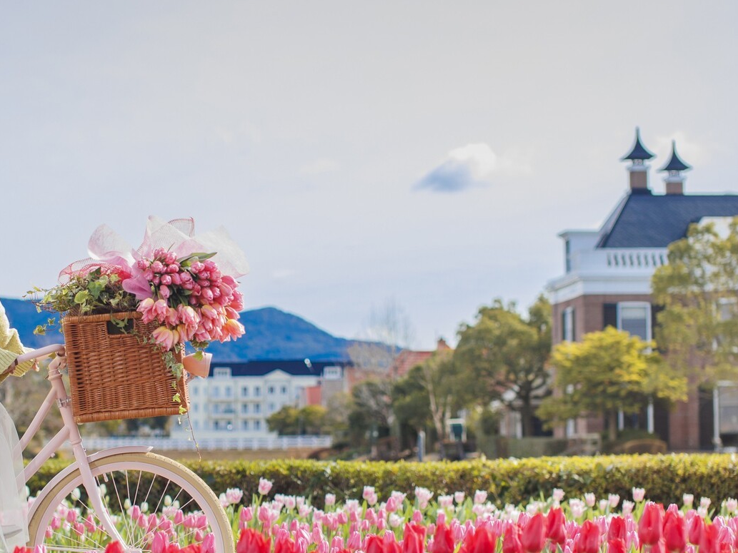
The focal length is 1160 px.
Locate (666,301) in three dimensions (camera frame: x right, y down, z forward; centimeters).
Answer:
(686, 60, 2773)

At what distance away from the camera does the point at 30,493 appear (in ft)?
29.8

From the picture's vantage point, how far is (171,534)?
4301 millimetres

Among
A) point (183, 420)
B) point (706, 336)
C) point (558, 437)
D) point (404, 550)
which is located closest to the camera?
point (404, 550)

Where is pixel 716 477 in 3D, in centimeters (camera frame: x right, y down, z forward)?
(253, 148, 875)

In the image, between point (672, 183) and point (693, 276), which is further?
point (672, 183)

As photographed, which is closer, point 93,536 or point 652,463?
point 93,536

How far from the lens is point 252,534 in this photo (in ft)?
9.57

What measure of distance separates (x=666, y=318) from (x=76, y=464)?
24.1 meters

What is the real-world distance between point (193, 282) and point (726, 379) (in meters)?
24.2

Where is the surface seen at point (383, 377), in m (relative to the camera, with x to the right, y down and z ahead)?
(0.48, 3.49, 40.19)

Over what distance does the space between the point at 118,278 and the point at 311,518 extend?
8.74ft

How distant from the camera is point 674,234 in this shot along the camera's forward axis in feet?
122

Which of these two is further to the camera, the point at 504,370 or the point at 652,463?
the point at 504,370

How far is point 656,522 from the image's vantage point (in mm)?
3237

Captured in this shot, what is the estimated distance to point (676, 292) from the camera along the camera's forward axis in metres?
27.1

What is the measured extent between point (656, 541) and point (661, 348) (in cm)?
2982

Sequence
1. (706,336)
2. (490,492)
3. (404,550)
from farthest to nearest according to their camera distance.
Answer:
(706,336) → (490,492) → (404,550)

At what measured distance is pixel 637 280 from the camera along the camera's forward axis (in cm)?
3504

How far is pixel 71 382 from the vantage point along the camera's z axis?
3828mm

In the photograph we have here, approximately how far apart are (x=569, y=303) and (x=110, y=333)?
32534 millimetres

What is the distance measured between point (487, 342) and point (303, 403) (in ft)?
122

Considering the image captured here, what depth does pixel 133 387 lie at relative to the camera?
3.85 m
